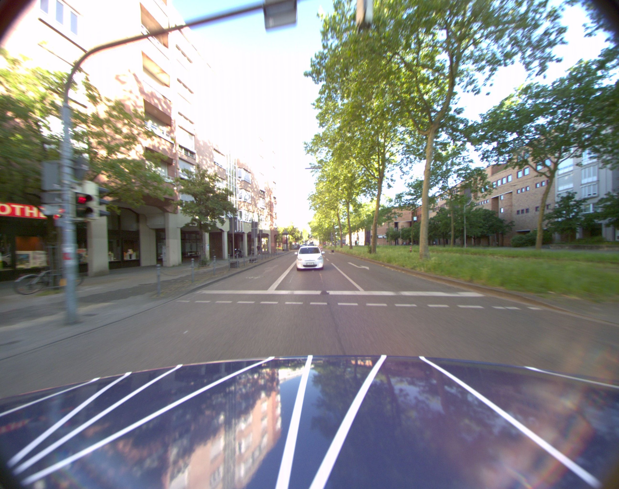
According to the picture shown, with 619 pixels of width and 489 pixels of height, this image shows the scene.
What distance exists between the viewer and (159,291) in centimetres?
836

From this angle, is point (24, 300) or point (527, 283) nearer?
point (527, 283)

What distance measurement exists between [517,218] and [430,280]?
180ft

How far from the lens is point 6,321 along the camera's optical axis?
17.6ft

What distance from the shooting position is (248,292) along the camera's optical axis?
8.11 meters

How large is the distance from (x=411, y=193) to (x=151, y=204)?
3624 cm

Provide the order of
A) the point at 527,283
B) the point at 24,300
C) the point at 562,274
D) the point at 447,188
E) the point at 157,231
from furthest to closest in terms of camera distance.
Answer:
the point at 447,188, the point at 157,231, the point at 24,300, the point at 562,274, the point at 527,283

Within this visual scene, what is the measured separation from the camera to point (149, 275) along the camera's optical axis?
498 inches

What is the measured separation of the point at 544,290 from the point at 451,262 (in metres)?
5.85

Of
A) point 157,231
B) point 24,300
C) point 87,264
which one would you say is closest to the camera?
point 24,300

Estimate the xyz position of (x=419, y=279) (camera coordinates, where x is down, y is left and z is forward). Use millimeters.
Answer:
(1385, -4581, 9145)

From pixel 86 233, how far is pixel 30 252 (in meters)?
2.51

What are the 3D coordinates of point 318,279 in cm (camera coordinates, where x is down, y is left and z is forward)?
(151, -36, 1021)

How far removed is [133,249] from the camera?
55.5 ft

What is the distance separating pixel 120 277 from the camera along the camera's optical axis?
1225 cm

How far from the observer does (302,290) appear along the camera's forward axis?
316 inches

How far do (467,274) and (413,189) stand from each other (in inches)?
1253

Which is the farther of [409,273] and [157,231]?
[157,231]

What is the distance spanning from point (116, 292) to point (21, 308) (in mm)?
2188

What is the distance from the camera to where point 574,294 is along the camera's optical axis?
5175mm

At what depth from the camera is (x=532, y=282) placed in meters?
5.88

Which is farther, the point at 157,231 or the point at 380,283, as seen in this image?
the point at 157,231

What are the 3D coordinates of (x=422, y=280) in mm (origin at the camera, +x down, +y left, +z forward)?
(1388, -4620, 8956)
